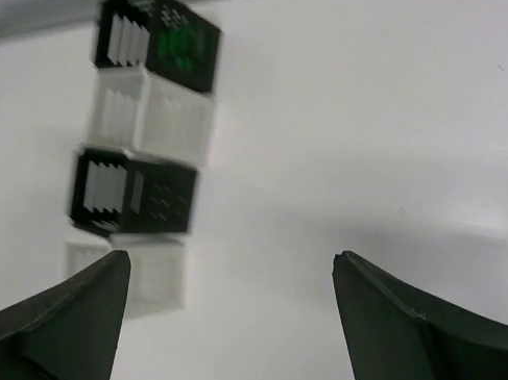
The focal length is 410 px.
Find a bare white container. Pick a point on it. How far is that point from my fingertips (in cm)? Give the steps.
Where the fingertips would meet: at (230, 260), depth ≈ 14.9 cm
Bare white container: at (145, 115), depth ≈ 38.1 cm
Ahead = object depth - fingertip depth = 38.1 - 14.9 = 23.2 cm
Right of the fingertips ≈ -8.3 cm
Down from the fingertips ≈ -10.1 cm
Total distance = √(ahead² + right² + down²) = √(23.2² + (-8.3)² + (-10.1)²) = 26.6 cm
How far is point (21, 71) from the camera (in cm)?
73.6
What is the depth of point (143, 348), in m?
0.505
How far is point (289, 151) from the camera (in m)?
0.409
